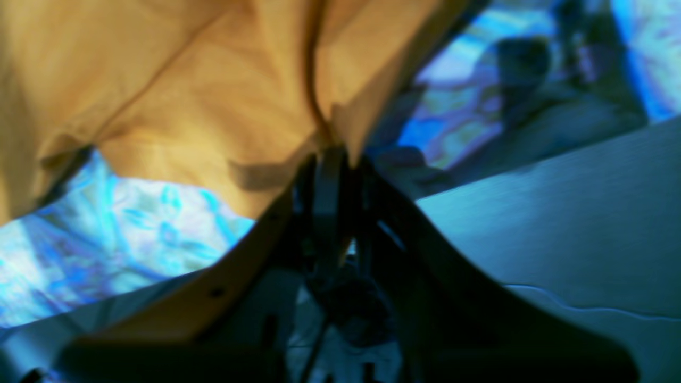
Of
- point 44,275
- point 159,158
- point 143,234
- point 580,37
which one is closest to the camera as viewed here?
point 580,37

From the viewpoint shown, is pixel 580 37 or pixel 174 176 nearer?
pixel 580 37

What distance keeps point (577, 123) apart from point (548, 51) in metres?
0.026

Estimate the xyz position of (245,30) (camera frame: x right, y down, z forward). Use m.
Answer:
(-0.034, -0.057, 0.103)

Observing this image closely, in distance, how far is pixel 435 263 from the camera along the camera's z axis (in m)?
0.066

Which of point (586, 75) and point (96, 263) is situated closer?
point (586, 75)

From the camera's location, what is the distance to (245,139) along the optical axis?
120 millimetres

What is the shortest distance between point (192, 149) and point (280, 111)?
4.6 centimetres

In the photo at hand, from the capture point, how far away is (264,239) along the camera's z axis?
0.248 ft

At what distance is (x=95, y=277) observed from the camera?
0.202 m

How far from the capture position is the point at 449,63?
98mm

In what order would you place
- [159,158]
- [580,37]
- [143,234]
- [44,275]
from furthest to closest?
[44,275] → [143,234] → [159,158] → [580,37]

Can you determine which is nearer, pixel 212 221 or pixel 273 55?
pixel 273 55

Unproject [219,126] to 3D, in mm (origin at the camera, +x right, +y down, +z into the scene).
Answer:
(-50, -27, 120)

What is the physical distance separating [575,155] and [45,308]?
0.374m

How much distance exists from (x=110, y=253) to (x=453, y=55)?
0.731ft

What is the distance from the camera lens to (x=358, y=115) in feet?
0.345

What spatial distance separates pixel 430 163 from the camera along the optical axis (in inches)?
4.50

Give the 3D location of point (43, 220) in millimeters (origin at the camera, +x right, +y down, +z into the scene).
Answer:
(-197, 19, 191)

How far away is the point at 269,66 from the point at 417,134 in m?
0.060

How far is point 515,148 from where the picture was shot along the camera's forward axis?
10.5 cm

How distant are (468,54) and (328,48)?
0.047 meters

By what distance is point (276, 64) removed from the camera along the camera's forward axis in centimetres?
10.6
